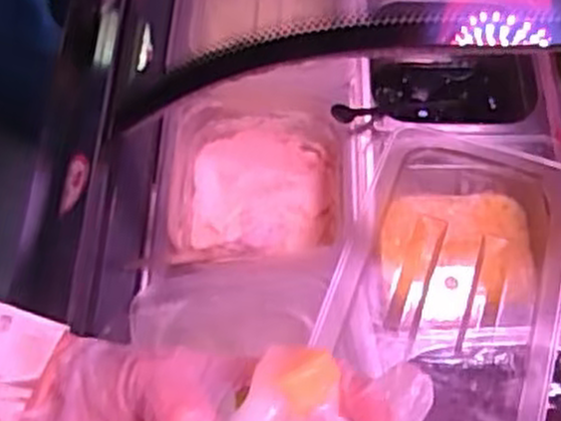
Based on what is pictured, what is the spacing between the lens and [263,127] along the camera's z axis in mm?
711

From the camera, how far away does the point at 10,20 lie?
1229 millimetres

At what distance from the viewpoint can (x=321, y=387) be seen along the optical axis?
0.32m

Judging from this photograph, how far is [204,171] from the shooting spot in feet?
2.35

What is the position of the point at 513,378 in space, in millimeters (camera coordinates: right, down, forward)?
(164, 118, 559)

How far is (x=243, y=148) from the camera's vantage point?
2.407 ft

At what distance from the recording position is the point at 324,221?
0.71 m

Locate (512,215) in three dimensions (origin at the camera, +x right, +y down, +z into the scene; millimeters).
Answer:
(210, 5, 705)

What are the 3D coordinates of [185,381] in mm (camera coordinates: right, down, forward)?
(-35, 66, 336)

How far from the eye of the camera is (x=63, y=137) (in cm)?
146.9

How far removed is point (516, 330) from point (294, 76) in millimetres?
278

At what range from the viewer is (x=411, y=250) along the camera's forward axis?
2.257ft

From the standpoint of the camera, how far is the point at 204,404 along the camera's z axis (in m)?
0.32
